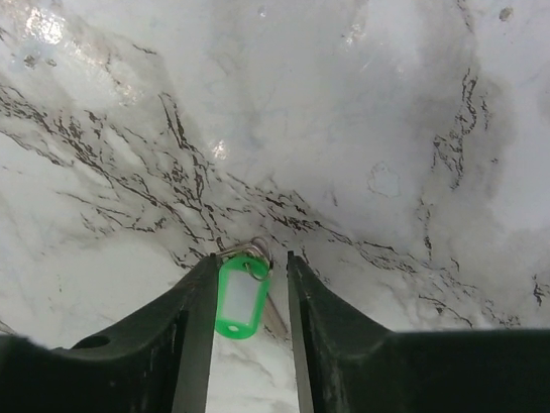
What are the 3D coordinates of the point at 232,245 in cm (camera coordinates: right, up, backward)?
(-1.8, -1.7, -16.7)

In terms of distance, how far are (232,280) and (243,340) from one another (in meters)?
0.036

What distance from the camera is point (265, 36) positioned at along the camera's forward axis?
13.0cm

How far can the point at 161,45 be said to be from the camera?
0.435ft

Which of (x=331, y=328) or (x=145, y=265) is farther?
(x=145, y=265)

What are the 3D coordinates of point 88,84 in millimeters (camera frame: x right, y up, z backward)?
(-67, 44, -140)

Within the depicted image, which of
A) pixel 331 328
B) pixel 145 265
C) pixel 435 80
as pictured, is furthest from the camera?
pixel 145 265

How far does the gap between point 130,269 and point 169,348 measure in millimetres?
103

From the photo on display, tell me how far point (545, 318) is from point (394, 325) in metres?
0.065

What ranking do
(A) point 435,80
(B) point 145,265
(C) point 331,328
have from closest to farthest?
(C) point 331,328 < (A) point 435,80 < (B) point 145,265

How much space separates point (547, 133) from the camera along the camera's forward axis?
0.138m

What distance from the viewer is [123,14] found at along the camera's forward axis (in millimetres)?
129

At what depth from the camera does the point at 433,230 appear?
157 mm

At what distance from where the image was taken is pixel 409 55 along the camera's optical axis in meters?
0.129

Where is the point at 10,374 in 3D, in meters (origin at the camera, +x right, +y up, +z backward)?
(-0.026, -0.016, -0.038)

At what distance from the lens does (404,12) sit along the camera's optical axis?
12.4 centimetres

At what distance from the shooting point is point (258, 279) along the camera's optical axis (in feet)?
0.567

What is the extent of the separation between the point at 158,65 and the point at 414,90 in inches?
3.44

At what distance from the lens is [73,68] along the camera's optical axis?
0.452ft

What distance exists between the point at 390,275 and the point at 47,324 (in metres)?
0.168

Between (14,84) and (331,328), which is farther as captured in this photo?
(14,84)

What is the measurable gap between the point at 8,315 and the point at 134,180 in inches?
4.30

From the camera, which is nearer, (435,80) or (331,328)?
(331,328)
